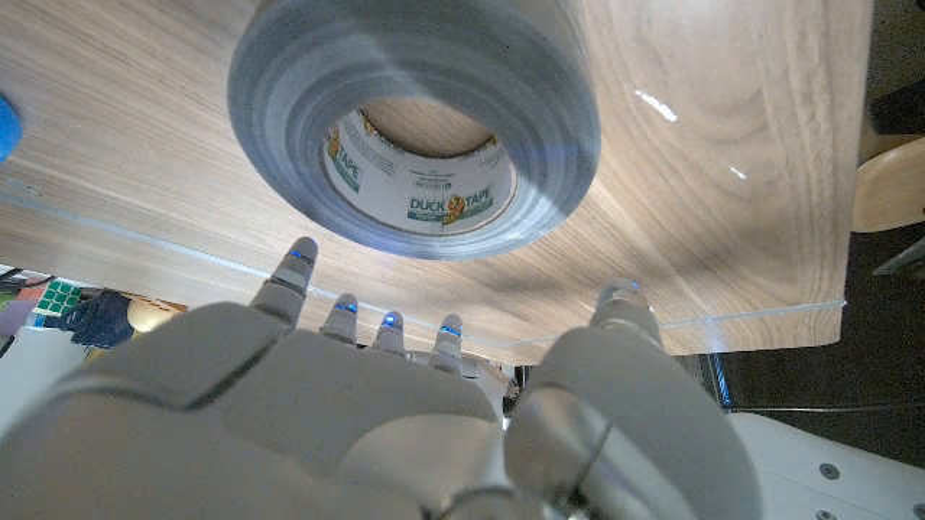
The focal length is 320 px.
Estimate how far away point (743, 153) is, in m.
0.173
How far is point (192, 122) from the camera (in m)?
0.182
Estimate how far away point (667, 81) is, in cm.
14.1
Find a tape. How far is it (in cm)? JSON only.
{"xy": [483, 57], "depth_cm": 8.9}
